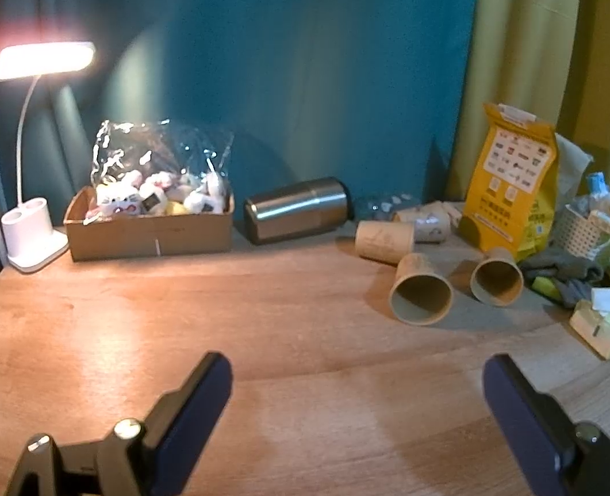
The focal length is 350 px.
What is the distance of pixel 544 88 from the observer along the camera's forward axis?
554 mm

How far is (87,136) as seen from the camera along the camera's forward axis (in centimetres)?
45.6

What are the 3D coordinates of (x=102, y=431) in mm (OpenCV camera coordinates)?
(-184, 154, 240)

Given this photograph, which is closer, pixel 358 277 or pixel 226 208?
pixel 358 277

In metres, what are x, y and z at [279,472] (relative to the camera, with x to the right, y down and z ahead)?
(-0.025, 0.173, 0.235)

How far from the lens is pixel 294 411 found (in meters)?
0.289

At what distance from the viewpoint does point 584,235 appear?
461 mm

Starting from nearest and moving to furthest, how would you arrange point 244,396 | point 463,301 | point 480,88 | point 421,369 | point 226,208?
point 244,396
point 421,369
point 463,301
point 226,208
point 480,88

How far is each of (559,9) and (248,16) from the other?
1.966 ft

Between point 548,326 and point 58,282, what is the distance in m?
0.692

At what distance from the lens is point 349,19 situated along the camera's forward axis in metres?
0.474

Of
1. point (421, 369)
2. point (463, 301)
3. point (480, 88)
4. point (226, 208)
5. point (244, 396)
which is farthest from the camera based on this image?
point (480, 88)

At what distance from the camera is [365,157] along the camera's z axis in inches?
24.19

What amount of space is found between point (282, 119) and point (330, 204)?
0.164m

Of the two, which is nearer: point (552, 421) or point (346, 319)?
point (552, 421)

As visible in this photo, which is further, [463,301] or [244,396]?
[463,301]

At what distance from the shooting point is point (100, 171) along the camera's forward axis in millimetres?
437

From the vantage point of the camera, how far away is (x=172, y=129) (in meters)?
0.490

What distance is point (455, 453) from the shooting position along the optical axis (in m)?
0.247

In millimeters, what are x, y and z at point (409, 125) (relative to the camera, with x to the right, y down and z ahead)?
(185, -228, 599)

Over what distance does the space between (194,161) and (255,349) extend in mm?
314

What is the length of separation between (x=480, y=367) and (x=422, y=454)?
0.458 ft

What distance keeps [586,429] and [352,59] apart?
578mm
